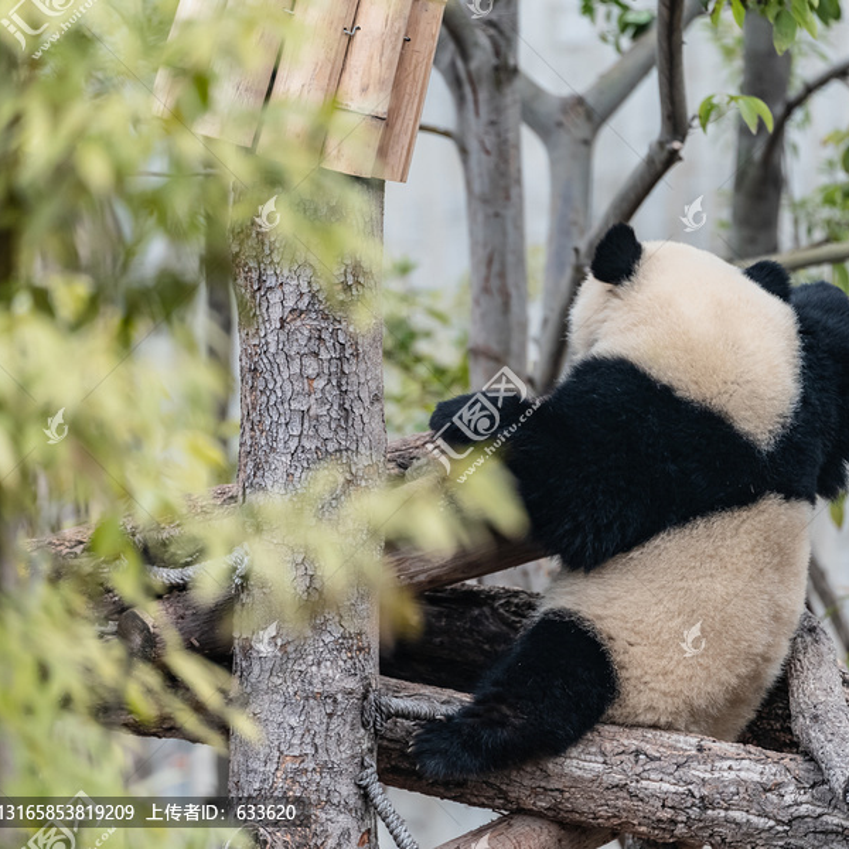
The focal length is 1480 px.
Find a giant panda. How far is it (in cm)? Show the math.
Pixel: (668, 500)
Endpoints: (553, 754), (770, 266)
Span in the image = √((770 - 553)² + (754 - 266)²) = 534 px
Real span ≈ 103.1 cm
Distance from the camera = focal length · real span / span in the image = 1480 · 103.1 / 534 = 285.7 cm
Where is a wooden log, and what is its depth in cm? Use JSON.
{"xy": [505, 549], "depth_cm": 303.2}
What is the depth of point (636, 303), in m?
2.998
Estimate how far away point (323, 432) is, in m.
2.584
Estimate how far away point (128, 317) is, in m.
1.796
